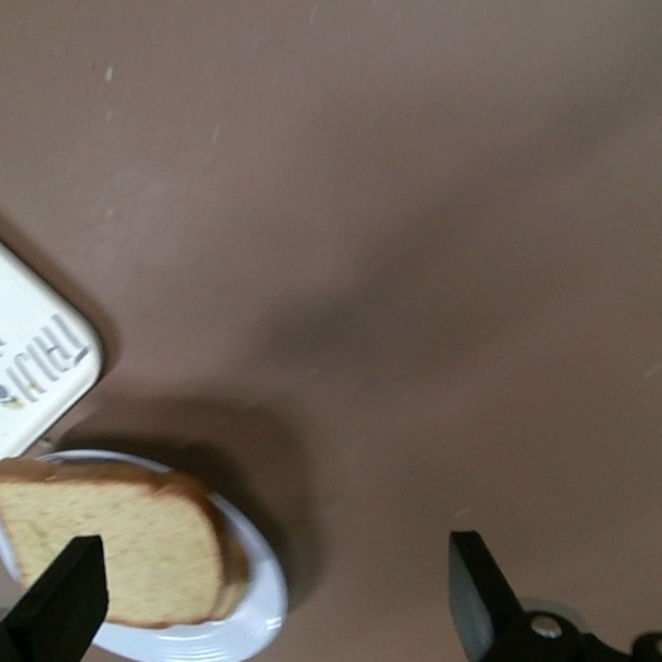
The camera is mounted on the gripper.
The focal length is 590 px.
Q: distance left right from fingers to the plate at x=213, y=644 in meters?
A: left: 0.068 m
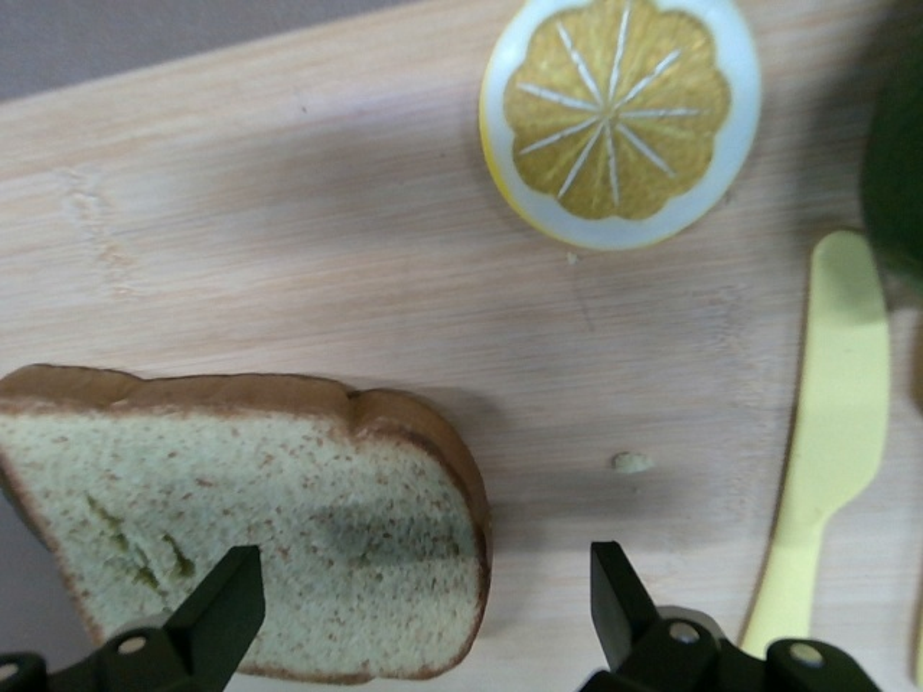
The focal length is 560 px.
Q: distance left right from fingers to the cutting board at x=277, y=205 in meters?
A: left: 0.036 m
